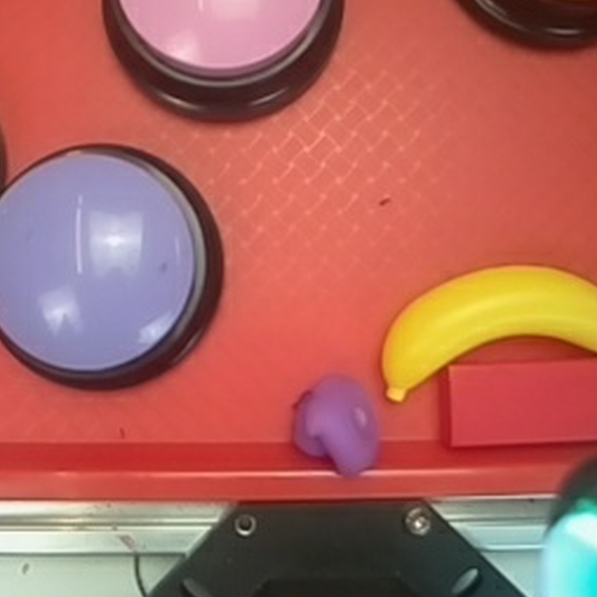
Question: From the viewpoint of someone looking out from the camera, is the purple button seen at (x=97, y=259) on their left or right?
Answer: left

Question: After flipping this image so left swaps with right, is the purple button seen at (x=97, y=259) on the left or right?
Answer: right

